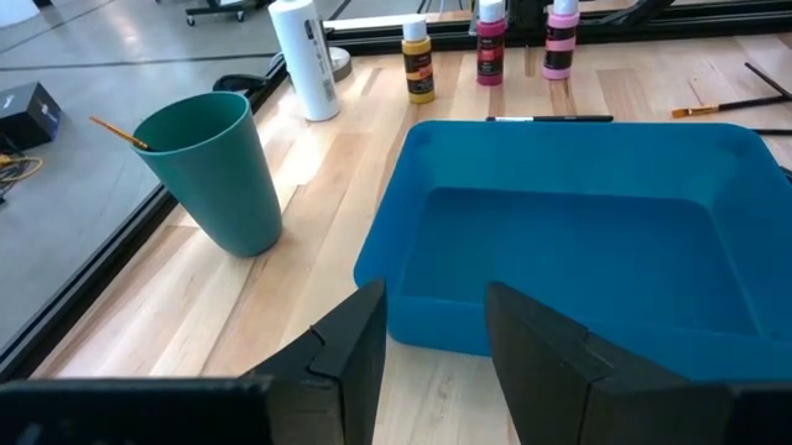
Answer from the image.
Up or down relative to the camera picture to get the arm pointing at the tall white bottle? up
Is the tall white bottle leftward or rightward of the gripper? left
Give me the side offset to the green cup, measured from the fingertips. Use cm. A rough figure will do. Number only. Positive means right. -14
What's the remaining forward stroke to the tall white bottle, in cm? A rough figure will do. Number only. 39
